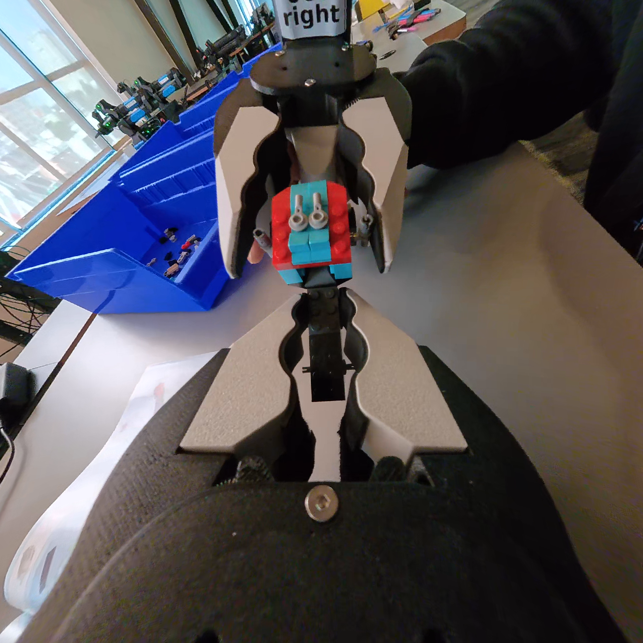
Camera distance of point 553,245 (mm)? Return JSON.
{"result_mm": 178}
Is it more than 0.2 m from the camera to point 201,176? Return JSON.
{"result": true}
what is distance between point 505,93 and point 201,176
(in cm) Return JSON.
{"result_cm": 35.8}
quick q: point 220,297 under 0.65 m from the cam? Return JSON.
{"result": true}
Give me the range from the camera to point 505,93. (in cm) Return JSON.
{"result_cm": 21.6}
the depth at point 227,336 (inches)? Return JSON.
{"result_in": 10.3}
